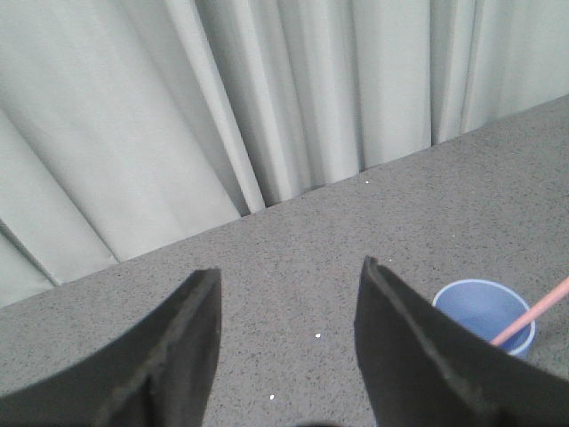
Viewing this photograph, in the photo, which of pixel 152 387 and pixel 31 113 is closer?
pixel 152 387

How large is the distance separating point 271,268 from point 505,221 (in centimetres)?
31.7

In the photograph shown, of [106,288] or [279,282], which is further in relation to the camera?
[106,288]

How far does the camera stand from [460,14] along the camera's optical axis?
63.5 centimetres

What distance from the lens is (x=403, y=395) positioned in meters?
0.09

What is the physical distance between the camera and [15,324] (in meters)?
0.61

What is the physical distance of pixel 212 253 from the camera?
0.64m

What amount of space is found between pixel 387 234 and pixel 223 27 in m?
0.36

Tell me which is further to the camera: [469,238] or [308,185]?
[308,185]

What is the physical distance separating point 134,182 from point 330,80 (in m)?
0.31

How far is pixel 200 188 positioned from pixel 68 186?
0.17m

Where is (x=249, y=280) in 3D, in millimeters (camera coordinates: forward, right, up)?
(586, -48, -117)

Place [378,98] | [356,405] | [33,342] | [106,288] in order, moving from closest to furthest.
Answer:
[356,405]
[33,342]
[106,288]
[378,98]

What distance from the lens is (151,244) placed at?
67.2 centimetres

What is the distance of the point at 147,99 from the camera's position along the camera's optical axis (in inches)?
21.49

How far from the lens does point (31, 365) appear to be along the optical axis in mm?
545

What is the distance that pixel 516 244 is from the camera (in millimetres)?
548

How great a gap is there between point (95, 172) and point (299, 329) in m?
0.34

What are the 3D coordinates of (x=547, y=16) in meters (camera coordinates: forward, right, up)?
(0.722, 0.431, 0.292)

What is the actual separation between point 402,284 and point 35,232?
0.60 meters

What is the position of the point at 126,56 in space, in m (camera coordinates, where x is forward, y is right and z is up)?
(0.511, -0.185, 0.160)

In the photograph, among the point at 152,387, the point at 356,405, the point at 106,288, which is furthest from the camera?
the point at 106,288

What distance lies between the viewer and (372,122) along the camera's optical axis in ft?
2.39
